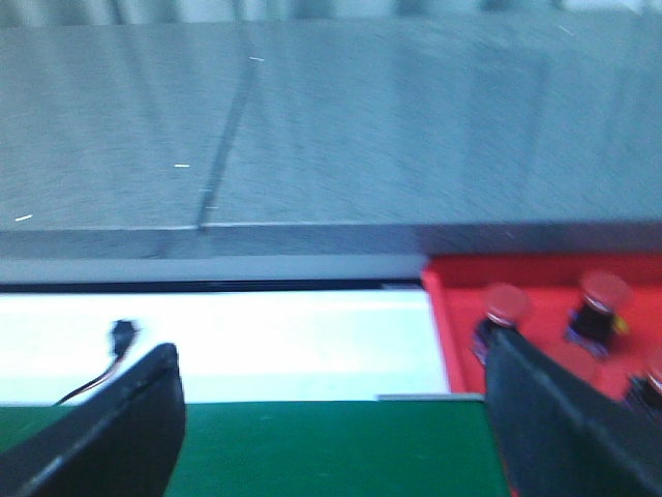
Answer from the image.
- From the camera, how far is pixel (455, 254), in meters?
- Roughly 0.492 m from the viewpoint.
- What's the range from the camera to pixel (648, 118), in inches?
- It's about 24.2 in away.
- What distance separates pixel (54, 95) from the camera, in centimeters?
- That's 71.4 cm.
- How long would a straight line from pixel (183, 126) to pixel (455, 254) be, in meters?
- ~0.365 m
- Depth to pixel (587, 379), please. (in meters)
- About 0.357 m.
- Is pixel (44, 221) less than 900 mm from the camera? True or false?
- True.
